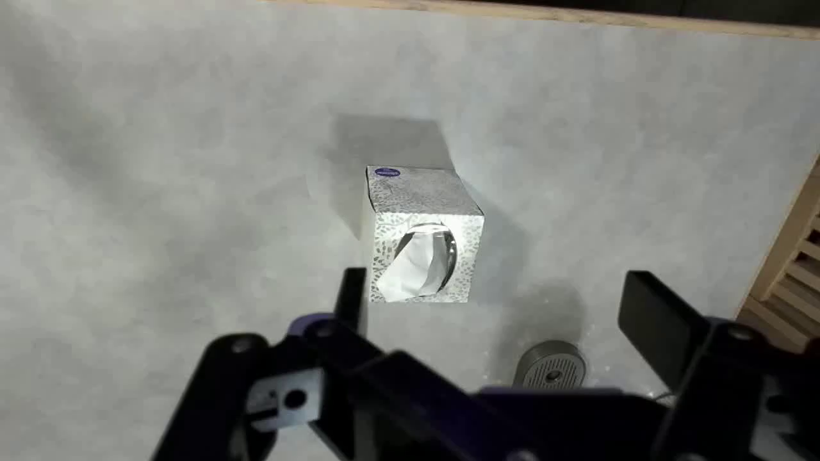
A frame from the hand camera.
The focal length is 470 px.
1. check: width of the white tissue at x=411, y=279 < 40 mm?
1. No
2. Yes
1.
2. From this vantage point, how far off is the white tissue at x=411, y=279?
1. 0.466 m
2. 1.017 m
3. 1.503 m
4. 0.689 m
1.
